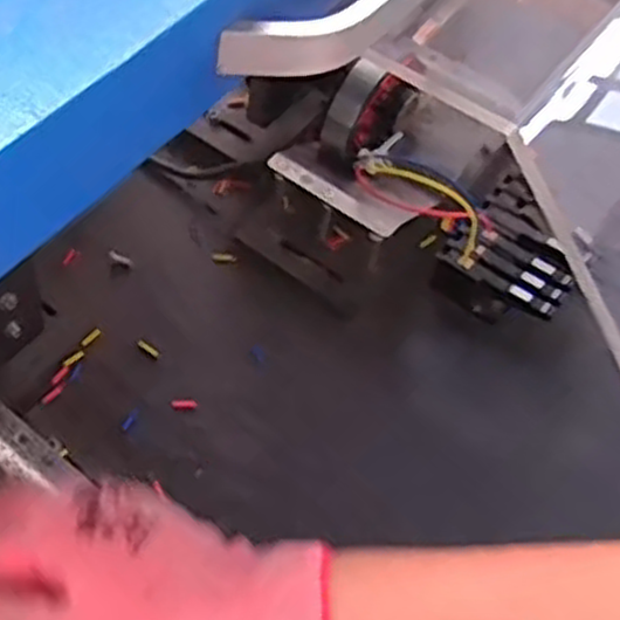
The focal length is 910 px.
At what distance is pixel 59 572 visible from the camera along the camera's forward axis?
1.155 ft

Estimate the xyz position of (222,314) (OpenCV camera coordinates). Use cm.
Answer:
(-6.2, 0.2, 63.7)

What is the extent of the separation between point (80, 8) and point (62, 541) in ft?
0.684

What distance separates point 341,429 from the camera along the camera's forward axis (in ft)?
1.970

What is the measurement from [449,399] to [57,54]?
437 millimetres

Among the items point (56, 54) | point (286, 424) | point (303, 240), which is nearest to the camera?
point (56, 54)

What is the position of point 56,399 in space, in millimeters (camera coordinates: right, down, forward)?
(-165, 58, 577)

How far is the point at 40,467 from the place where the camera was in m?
0.492

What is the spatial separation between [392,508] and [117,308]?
0.728 feet

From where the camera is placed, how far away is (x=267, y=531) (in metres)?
0.559

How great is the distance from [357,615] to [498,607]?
50mm

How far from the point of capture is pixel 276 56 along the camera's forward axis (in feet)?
0.947

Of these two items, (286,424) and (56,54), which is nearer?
(56,54)

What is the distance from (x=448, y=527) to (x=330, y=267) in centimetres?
18.7

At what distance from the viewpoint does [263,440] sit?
59.1cm

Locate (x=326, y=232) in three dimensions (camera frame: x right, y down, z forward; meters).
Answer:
(0.010, -0.058, 0.669)

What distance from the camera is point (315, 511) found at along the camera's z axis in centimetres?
57.1

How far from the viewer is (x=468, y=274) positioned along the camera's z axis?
652 mm

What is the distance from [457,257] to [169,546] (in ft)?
1.165

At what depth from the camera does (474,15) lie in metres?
0.870

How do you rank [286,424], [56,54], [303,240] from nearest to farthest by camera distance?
[56,54] < [286,424] < [303,240]

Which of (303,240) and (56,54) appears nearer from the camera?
(56,54)
